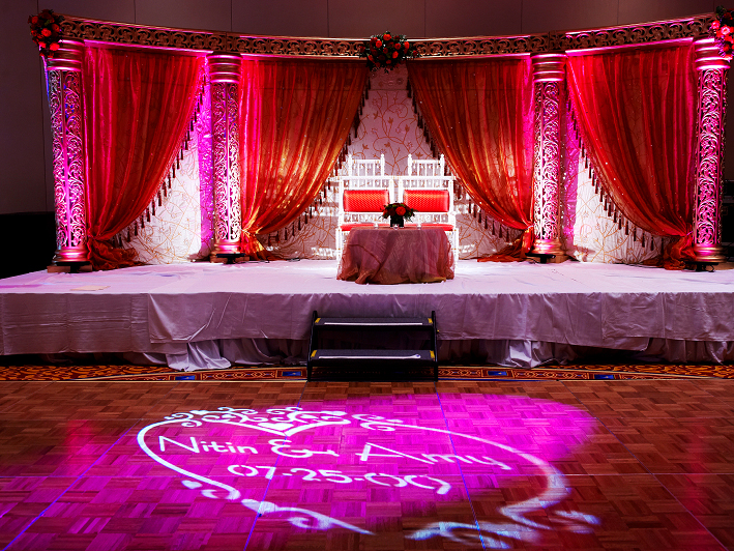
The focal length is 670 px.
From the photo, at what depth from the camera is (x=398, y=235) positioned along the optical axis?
17.2 feet

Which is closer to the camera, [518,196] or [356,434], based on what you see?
[356,434]

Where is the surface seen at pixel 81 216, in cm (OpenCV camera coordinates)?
(-280, -57, 641)

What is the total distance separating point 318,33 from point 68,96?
8.98 ft

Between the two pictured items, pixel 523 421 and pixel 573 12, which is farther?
pixel 573 12

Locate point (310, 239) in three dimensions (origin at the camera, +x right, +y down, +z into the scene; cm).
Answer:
(-65, -41, 759)

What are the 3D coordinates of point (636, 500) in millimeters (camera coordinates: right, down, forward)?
(1003, 842, 2565)

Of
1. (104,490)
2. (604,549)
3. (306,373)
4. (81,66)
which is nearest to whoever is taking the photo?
(604,549)

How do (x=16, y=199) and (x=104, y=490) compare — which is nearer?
(x=104, y=490)

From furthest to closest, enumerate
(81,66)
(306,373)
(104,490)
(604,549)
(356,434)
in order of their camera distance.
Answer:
(81,66)
(306,373)
(356,434)
(104,490)
(604,549)

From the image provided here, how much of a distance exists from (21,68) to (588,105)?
19.8ft

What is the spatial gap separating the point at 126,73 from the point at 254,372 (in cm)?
387

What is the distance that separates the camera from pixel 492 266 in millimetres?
6752

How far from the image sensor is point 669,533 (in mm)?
2315

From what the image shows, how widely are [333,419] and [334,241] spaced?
4289 mm

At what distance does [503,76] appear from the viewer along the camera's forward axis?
740 centimetres

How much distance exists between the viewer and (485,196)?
7455mm

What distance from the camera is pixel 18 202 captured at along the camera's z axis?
702 cm

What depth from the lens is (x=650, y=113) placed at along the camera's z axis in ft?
22.5

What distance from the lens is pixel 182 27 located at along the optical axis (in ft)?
23.4

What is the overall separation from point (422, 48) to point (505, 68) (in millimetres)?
945

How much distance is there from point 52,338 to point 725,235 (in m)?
6.39

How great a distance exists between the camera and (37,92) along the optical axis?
7.10 meters
